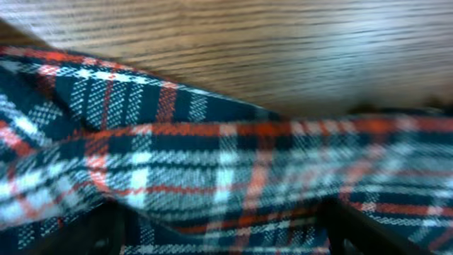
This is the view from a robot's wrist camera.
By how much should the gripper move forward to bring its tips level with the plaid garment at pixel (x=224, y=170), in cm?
0.7
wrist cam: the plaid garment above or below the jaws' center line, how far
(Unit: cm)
up: 1.4
